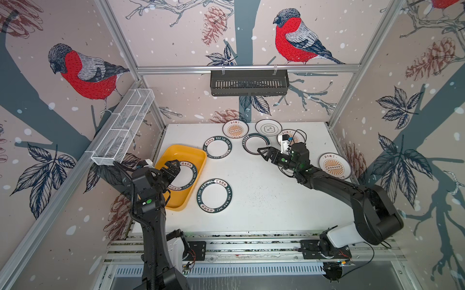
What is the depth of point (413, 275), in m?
0.695
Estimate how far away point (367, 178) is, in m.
0.922
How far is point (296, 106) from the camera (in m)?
1.165
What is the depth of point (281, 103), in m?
1.153
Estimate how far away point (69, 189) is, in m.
0.547
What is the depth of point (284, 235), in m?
0.805
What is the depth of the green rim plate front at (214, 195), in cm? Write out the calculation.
Opposite edges: (214, 177), (214, 213)
Real span: about 18.0 cm
Apparent span = 213 - 177 = 36 px
Focal length: about 180 px
Depth = focal length * real span / apparent span = 180 * 18.0 / 36 = 90.0 cm
